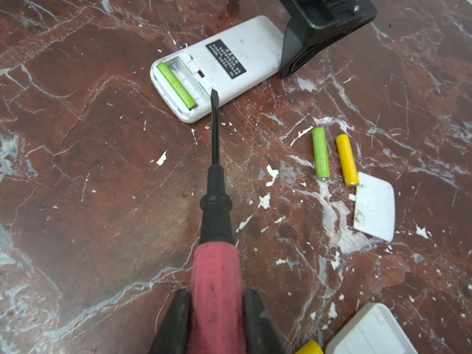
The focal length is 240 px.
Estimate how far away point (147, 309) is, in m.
0.142
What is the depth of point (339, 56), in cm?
26.2
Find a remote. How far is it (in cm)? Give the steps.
Location: (227, 60)
Edges: (206, 39), (239, 95)
Size in pixels = √((239 − 206)² + (95 − 39)²) = 65 px
Actual size ≈ 5.3 cm
Distance from the camera = focal length × actual size / size in pixels = 240 × 5.3 / 65 = 19.6 cm
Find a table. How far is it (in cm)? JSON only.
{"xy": [67, 170], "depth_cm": 16.1}
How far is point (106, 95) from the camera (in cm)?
18.6
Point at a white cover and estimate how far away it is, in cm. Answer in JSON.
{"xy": [374, 207], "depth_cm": 19.5}
